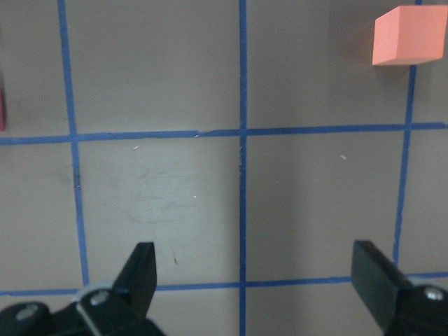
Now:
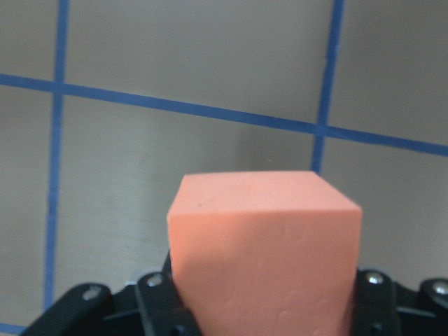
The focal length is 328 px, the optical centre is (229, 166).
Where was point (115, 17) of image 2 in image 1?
out of view
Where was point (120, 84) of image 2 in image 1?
out of view
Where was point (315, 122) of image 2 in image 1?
out of view
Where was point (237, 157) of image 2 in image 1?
out of view
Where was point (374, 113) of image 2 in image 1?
out of view
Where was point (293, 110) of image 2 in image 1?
out of view
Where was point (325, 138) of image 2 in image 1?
out of view
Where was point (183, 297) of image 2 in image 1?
on the gripper
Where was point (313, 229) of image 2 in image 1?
out of view
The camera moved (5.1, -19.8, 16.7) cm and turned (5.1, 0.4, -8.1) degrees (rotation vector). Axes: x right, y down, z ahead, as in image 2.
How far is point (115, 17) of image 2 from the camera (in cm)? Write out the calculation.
In image 1: out of view, so can't triangulate
Estimated depth ≈ 27.3 cm
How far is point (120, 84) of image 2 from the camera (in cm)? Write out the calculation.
In image 1: out of view, so can't triangulate
Estimated depth ≈ 27.8 cm
